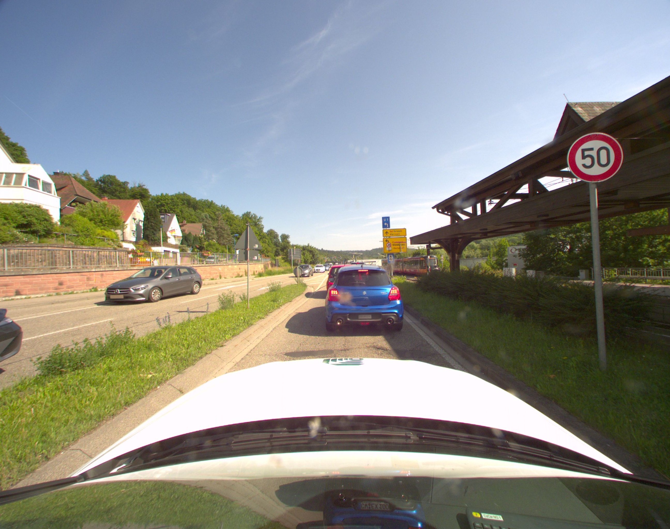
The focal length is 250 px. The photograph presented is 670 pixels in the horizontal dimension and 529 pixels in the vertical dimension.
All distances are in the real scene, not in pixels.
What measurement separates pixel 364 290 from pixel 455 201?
850 cm

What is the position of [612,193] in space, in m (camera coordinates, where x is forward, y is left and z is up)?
(4.67, -5.08, 1.27)

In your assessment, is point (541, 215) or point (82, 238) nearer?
point (541, 215)

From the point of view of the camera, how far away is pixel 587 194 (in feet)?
14.7

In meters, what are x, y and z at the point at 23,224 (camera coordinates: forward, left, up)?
(16.83, 21.22, 2.54)

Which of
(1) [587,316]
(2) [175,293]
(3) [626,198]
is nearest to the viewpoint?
(1) [587,316]

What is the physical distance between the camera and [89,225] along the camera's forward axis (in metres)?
21.9

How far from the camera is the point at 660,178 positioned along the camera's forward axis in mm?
3860

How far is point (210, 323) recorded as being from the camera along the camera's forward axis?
5540mm

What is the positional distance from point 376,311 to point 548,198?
4.63 metres

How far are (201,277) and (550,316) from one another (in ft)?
48.1

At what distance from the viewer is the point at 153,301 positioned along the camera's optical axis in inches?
442

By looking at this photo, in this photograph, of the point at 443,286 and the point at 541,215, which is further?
the point at 443,286

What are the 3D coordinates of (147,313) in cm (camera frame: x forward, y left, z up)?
(809, 620, -161)

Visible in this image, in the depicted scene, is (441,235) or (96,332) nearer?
(96,332)

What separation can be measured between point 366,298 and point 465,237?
8.71 m

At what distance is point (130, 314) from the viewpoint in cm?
818

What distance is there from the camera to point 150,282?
35.0 feet

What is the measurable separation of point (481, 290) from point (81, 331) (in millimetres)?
10404

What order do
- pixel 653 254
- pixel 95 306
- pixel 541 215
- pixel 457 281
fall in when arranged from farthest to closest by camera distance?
pixel 653 254 > pixel 95 306 > pixel 457 281 > pixel 541 215

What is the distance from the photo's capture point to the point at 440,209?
13.0 meters

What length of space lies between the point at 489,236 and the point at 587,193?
8224 mm

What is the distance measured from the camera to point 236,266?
28671mm
